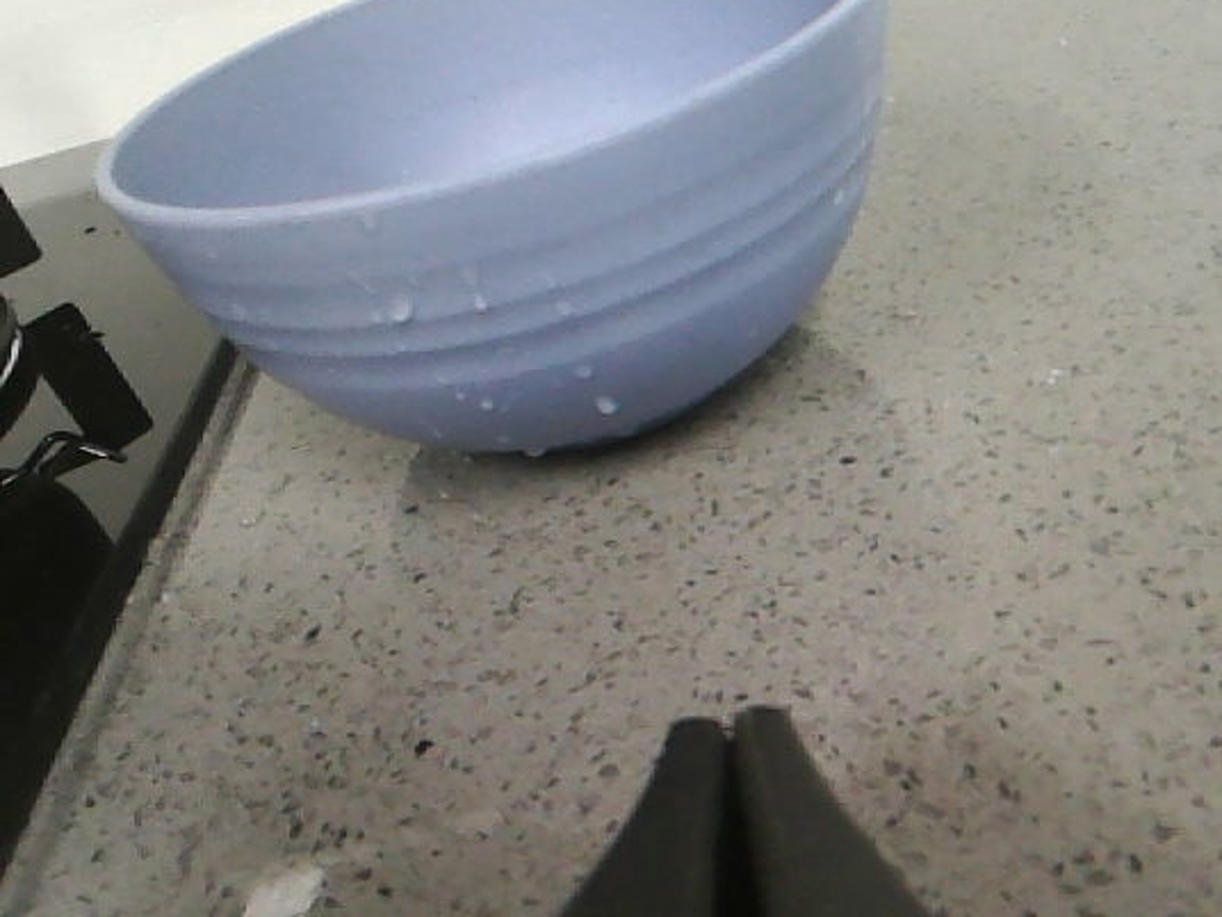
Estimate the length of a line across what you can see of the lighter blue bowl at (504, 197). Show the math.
Actual size ≈ 12.3 cm
Opposite edges: (115, 211), (858, 211)
Size in pixels = 858 - 115 = 743 px
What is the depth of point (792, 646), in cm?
17.5
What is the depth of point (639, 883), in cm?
8.1
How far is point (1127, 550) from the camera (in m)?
0.17
